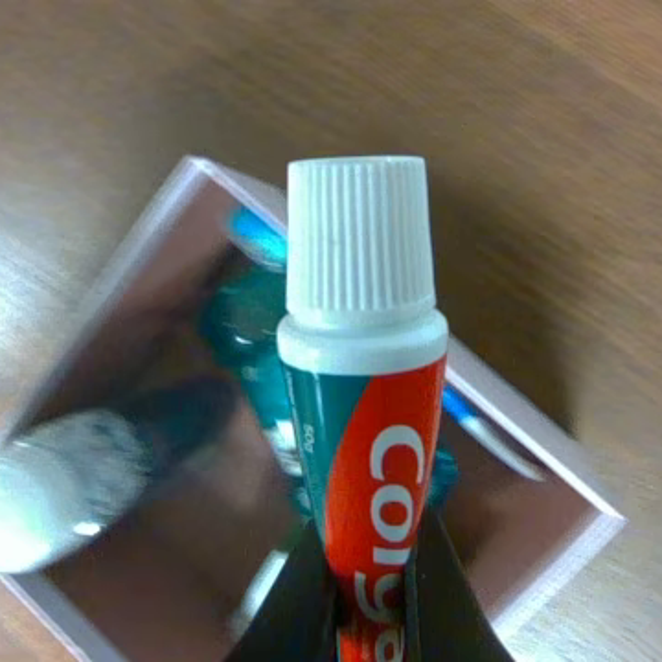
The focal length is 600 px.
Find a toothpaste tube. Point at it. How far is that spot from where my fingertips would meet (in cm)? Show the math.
Where the fingertips would meet: at (352, 548), depth ≈ 9.5 cm
Toothpaste tube: at (365, 328), depth ≈ 6.9 cm
Ahead = object depth - fingertip depth = 6.9 - 9.5 = -2.6 cm
Right of the fingertips ≈ 0.2 cm
Down from the fingertips ≈ -3.5 cm
Straight-line distance = √(ahead² + right² + down²) = √((-2.6)² + 0.2² + (-3.5)²) = 4.4 cm
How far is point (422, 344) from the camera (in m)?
0.069
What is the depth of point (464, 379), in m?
0.212
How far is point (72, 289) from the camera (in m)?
0.334
